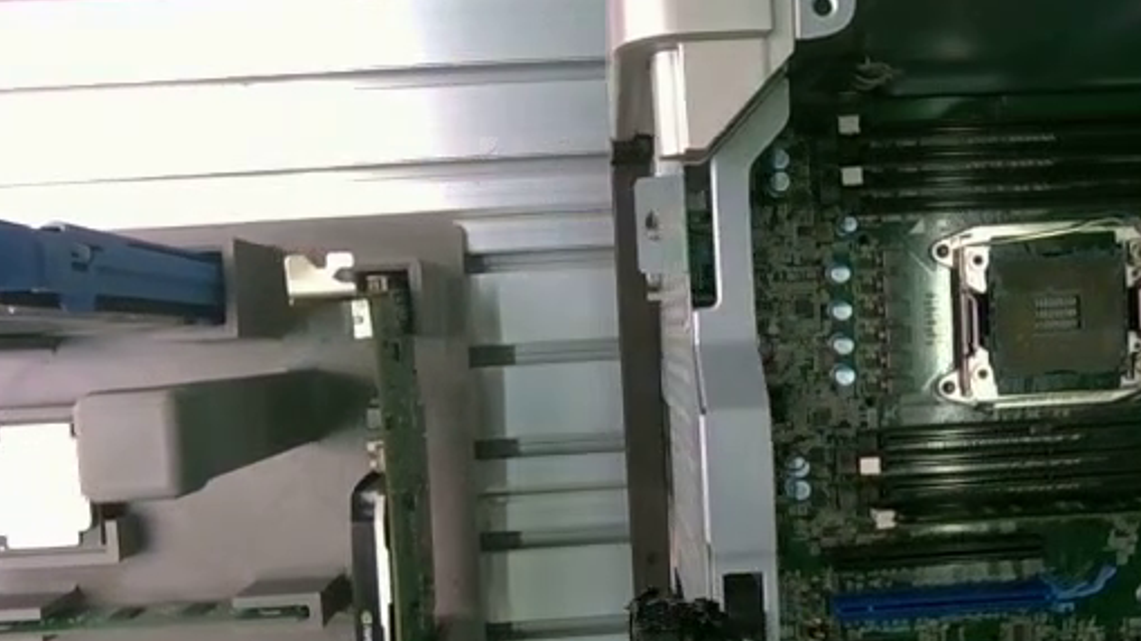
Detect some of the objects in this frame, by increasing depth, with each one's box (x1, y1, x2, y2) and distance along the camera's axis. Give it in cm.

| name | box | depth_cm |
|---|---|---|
| gray plastic block | [74, 370, 350, 504] | 22.9 |
| gray plastic block | [157, 240, 296, 341] | 34.5 |
| gray plastic block | [231, 574, 350, 628] | 35.1 |
| square CPU chip | [986, 235, 1130, 392] | 36.2 |

